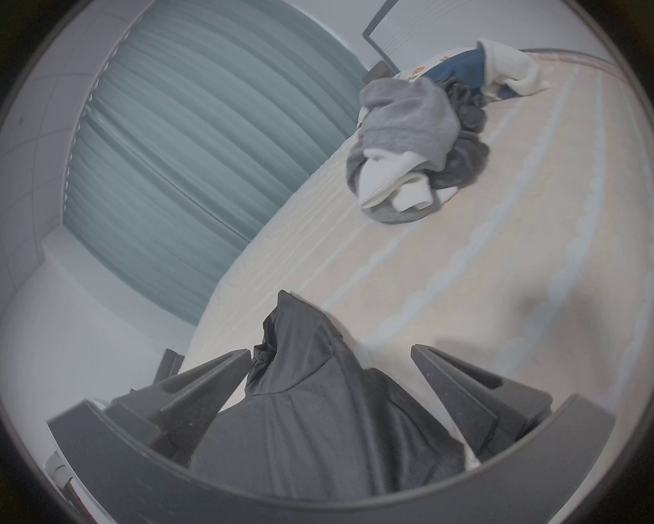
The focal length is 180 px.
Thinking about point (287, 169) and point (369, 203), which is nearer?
point (369, 203)

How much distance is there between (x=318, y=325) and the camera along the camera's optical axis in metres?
0.188

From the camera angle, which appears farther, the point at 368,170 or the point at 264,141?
the point at 264,141

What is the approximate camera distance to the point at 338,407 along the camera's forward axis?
121 millimetres

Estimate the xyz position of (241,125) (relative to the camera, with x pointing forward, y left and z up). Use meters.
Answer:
(1.008, 0.620, 0.990)

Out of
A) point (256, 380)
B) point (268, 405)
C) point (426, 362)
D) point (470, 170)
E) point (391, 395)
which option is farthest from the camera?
point (256, 380)

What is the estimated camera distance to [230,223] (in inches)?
54.73

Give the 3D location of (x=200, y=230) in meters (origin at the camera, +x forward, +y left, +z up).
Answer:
(1.363, 1.134, 0.280)

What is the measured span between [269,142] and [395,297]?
4.646 ft

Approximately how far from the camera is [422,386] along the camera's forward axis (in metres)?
0.097

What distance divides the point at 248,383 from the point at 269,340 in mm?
71

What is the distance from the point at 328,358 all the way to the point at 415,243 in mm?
148

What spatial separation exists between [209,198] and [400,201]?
5.087 feet

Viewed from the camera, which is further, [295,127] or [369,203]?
[295,127]

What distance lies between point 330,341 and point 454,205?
0.636 feet

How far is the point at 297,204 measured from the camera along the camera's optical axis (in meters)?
0.748

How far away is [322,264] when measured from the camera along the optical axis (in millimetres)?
287

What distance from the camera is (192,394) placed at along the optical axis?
0.044 meters

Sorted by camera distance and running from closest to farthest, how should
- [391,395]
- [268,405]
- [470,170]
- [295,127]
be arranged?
1. [391,395]
2. [470,170]
3. [268,405]
4. [295,127]

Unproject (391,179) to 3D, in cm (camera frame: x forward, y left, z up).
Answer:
(17.3, -7.0, 8.9)

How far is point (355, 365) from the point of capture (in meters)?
0.126

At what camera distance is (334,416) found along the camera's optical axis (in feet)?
0.386

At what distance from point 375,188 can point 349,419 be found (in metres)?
0.224
